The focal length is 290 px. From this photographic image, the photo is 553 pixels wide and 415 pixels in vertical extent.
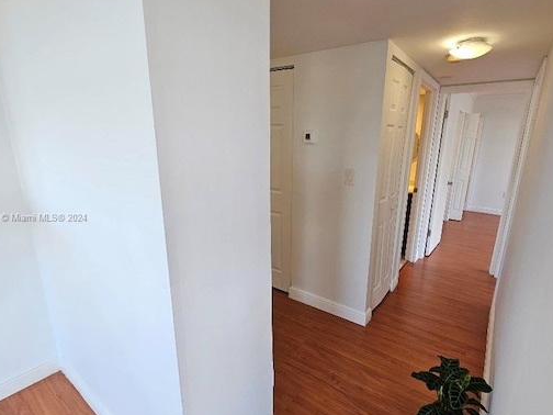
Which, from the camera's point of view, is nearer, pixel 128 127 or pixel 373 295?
pixel 128 127

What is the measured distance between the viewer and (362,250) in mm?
2250

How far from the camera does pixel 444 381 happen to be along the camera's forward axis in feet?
4.29

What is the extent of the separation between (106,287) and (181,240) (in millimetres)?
547

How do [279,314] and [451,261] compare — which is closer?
[279,314]

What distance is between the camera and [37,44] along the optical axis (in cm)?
121

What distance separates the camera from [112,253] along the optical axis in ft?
3.72

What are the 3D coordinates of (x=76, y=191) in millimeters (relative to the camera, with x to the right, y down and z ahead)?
(-808, -61, 1265)

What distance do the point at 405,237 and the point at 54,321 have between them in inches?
136

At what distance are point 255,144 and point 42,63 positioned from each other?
882 mm

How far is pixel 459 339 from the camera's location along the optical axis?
2.13 meters

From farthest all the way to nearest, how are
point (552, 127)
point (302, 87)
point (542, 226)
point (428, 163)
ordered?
point (428, 163)
point (302, 87)
point (552, 127)
point (542, 226)

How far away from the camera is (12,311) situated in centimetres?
178

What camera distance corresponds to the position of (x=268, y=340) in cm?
137

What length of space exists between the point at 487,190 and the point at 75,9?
23.9 feet

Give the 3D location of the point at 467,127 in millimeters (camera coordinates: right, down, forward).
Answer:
(3710, -1528, 5316)

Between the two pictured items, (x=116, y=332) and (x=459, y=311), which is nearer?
(x=116, y=332)

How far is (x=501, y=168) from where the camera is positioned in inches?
227

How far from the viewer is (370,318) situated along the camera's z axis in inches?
94.3

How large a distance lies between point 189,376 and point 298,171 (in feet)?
5.96

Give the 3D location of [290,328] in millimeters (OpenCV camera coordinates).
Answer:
(123, 994, 2326)

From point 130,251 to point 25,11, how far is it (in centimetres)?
102

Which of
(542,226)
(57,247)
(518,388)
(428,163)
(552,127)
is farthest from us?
(428,163)
